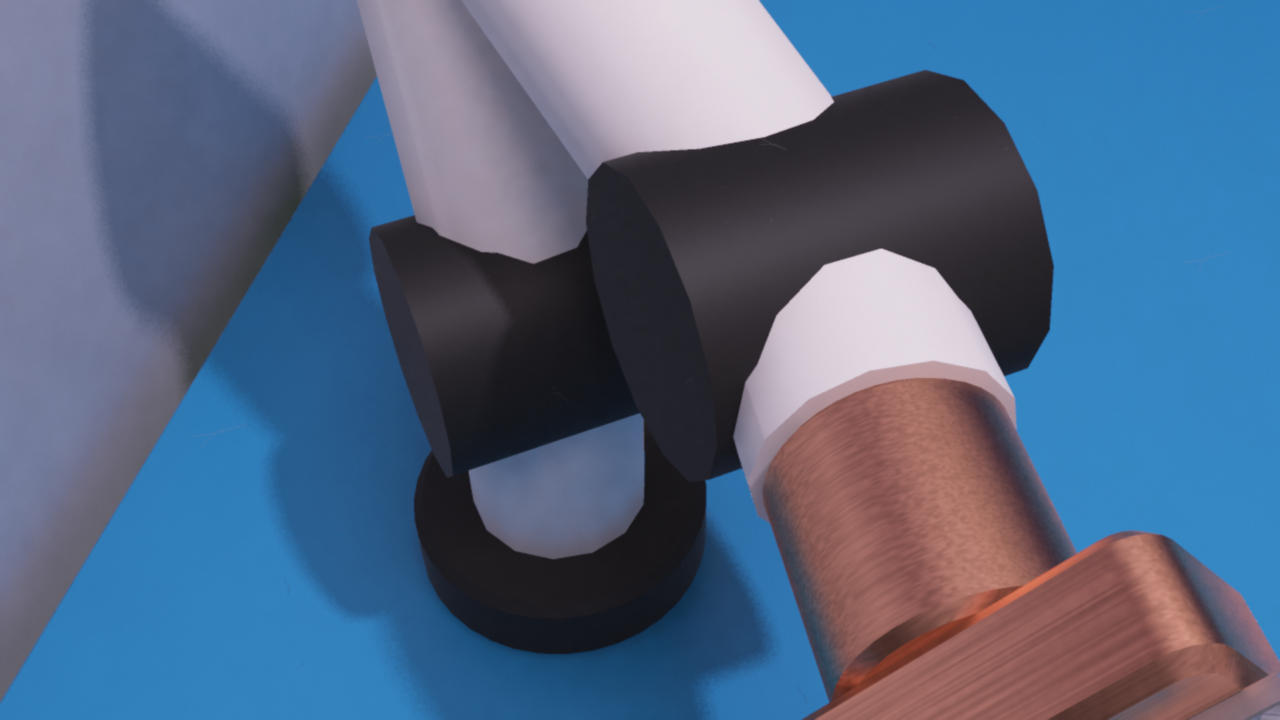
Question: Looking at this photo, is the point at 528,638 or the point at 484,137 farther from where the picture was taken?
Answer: the point at 528,638

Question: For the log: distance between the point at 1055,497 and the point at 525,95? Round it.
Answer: 13 inches

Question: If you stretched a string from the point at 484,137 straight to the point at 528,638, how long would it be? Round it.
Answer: 9 inches

